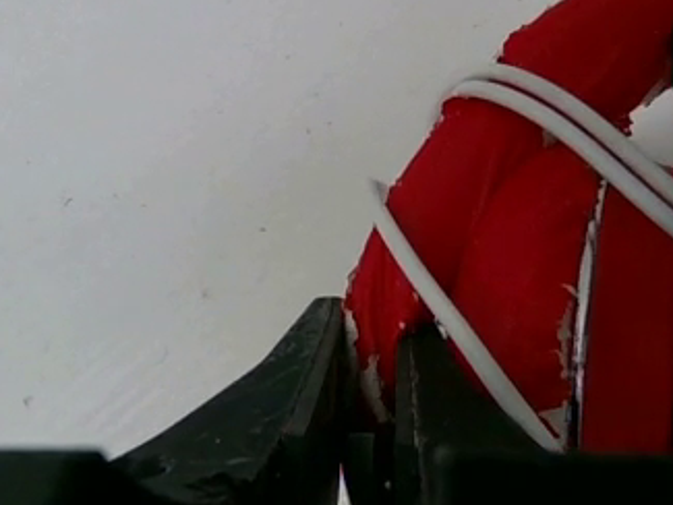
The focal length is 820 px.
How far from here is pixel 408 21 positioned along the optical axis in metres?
0.26

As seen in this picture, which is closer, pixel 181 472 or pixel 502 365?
pixel 181 472

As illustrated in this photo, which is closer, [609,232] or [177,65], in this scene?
[609,232]

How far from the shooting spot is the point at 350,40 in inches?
10.14

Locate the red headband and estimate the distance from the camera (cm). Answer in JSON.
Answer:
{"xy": [510, 222], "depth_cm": 12.1}

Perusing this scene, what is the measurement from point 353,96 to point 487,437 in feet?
0.59

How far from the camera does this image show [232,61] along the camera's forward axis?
0.26m

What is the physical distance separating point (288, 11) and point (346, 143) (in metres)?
0.05

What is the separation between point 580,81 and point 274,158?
0.13m

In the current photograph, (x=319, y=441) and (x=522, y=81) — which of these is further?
(x=522, y=81)

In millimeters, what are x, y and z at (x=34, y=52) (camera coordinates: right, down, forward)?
(-96, -64, 267)

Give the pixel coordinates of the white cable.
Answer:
[655, 201]

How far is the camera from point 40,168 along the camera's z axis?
25.1cm

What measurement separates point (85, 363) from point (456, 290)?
139 mm

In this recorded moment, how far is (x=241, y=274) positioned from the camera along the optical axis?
9.18 inches

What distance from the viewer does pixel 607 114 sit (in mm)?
129

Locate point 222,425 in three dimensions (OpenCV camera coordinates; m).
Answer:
(-0.012, 0.019, 0.090)

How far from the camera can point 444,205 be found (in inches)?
4.97

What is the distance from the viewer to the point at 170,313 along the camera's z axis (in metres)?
0.23
